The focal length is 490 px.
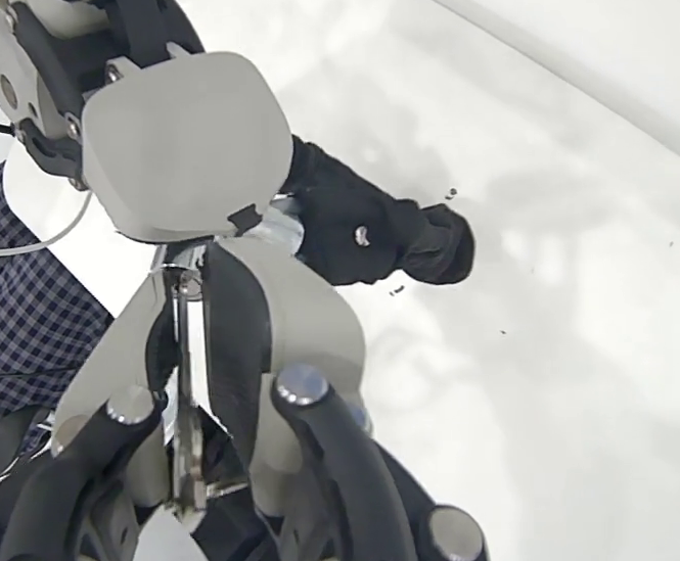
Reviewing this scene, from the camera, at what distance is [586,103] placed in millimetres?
356

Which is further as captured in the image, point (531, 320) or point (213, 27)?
point (213, 27)

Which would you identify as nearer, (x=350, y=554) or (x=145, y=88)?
(x=350, y=554)

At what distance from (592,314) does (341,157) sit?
0.212 meters

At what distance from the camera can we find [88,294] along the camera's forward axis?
62.8 centimetres

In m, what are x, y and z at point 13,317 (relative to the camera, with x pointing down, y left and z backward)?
(0.054, 0.461, -0.606)

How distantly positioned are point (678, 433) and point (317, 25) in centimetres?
39.2

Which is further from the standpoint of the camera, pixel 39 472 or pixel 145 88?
pixel 145 88

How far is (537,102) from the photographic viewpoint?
36.5cm

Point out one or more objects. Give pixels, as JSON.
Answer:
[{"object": "key", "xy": [184, 387]}]

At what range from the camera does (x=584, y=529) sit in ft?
1.236

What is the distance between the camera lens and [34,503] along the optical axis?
60 mm

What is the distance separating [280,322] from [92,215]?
0.502m

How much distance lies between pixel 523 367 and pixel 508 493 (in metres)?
0.095

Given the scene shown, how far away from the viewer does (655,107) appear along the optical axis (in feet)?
1.033

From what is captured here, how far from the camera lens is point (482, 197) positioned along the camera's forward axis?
14.97 inches

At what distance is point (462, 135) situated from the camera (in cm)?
38.1

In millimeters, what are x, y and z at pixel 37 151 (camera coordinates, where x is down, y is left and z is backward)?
(-43, 102, -145)
